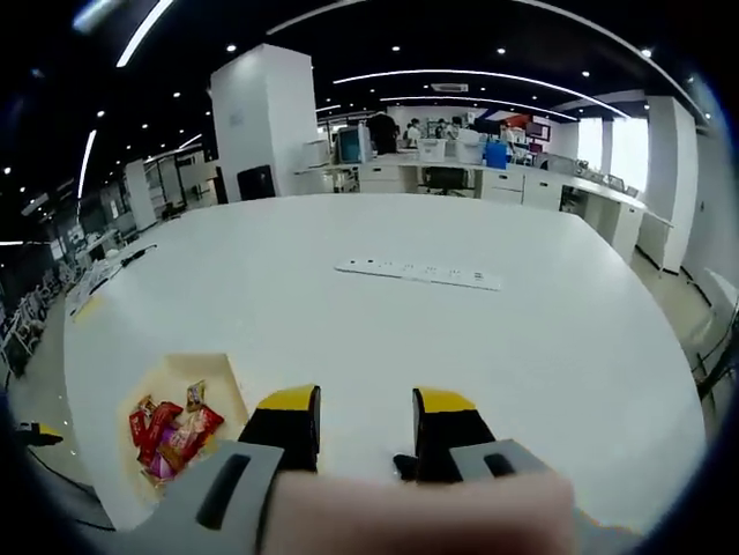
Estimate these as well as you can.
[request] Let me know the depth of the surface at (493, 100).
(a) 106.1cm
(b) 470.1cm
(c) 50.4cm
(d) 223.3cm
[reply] (b)
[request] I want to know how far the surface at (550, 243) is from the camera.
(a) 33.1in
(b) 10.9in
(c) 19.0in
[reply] (c)
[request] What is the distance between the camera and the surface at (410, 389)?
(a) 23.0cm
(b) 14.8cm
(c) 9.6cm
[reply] (a)
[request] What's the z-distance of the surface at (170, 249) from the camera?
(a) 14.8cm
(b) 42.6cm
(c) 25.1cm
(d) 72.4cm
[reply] (d)
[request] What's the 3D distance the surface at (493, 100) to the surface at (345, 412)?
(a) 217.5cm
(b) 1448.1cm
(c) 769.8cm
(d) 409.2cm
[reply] (c)
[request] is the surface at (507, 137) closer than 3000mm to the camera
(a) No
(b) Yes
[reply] (a)
